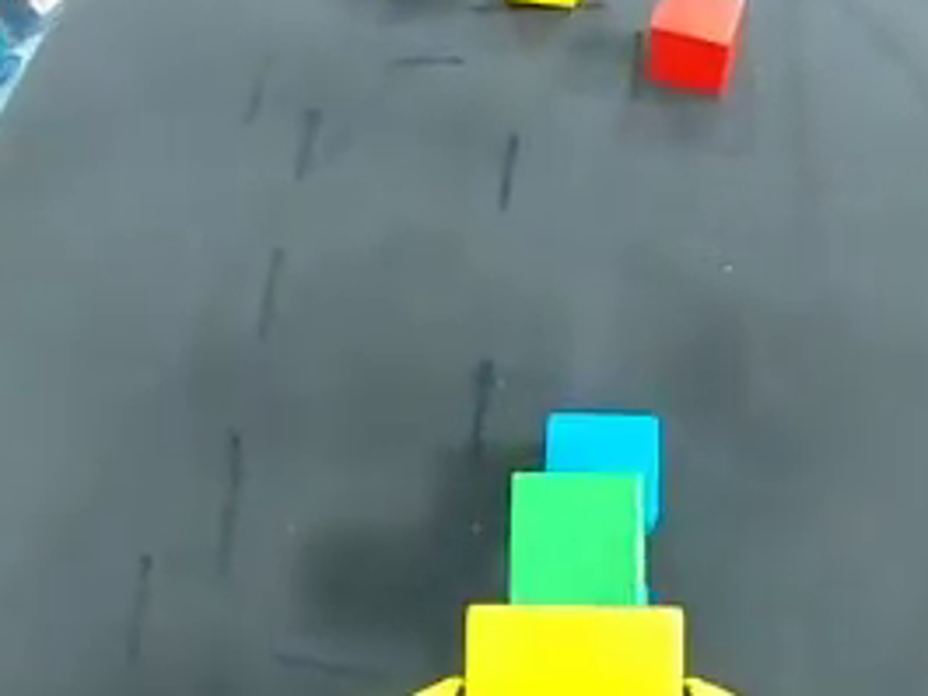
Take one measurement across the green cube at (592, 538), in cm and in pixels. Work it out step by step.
True span ≈ 3.0 cm
Endpoints: (509, 538), (642, 538)
Span in the image = 642 - 509 = 133 px
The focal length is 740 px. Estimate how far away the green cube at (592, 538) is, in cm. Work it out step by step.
Depth = focal length · true span / span in the image = 740 · 3.0 / 133 = 16.7 cm
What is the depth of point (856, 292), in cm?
24.0
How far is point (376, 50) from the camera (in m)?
0.281
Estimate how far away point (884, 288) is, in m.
0.240
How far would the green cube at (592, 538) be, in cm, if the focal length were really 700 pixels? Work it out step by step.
Depth = focal length · true span / span in the image = 700 · 3.0 / 133 = 15.8 cm
